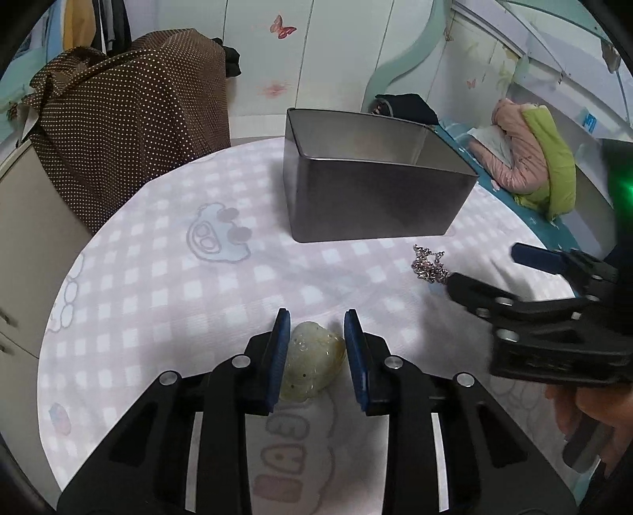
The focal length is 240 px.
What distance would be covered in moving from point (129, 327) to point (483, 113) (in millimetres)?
2035

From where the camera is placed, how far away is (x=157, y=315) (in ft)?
0.40

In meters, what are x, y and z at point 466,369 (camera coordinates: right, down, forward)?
(0.099, 0.075, 0.125)

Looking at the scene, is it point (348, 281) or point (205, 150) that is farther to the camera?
point (205, 150)

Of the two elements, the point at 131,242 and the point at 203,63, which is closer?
the point at 131,242

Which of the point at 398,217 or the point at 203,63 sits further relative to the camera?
the point at 203,63

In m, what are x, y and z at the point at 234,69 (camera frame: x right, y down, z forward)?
(-0.352, -0.786, 0.765)

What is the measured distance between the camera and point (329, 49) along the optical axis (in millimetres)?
876

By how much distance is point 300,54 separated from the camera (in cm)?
88.0

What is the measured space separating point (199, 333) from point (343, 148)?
0.20 m

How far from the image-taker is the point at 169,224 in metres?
0.17

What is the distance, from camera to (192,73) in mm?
411

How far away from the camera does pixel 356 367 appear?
83 millimetres

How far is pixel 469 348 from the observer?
135 millimetres

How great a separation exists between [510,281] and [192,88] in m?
0.71

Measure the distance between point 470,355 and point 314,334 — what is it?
0.11 metres

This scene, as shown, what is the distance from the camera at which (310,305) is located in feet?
0.47

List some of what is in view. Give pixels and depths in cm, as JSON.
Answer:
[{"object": "pale green stone", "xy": [313, 365], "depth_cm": 11.2}, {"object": "metal box", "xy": [376, 198], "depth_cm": 15.2}]
